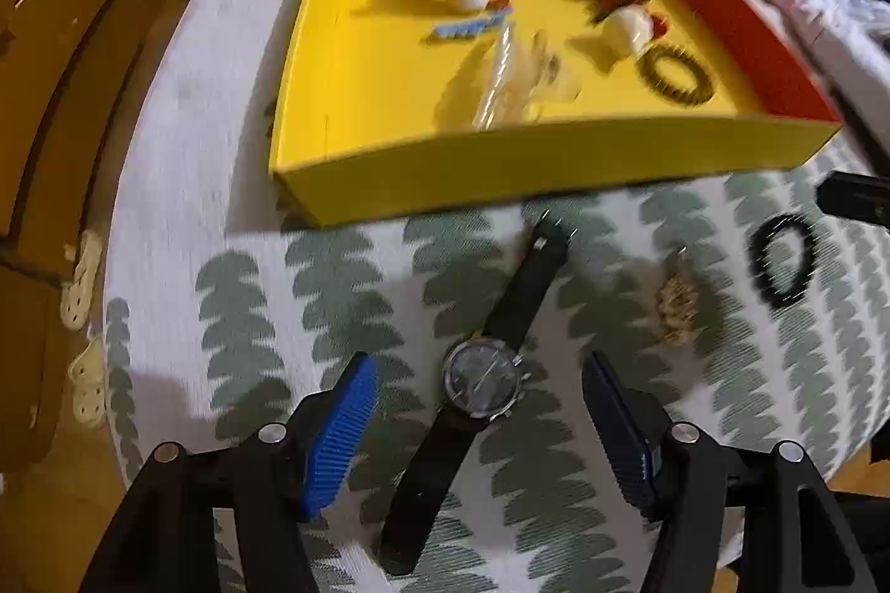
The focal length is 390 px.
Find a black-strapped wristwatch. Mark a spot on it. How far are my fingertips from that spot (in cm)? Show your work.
Where the fingertips would meet: pixel (472, 360), depth ≈ 13.1 cm
Black-strapped wristwatch: pixel (483, 378), depth ≈ 17.7 cm
Ahead = object depth - fingertip depth = 17.7 - 13.1 = 4.6 cm
Right of the fingertips ≈ 0.5 cm
Down from the fingertips ≈ 2.1 cm
Straight-line distance = √(ahead² + right² + down²) = √(4.6² + 0.5² + 2.1²) = 5.1 cm
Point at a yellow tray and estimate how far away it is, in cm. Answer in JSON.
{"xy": [409, 153], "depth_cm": 14.8}
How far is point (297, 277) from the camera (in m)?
0.184
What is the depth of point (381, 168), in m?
0.153
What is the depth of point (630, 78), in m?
0.221
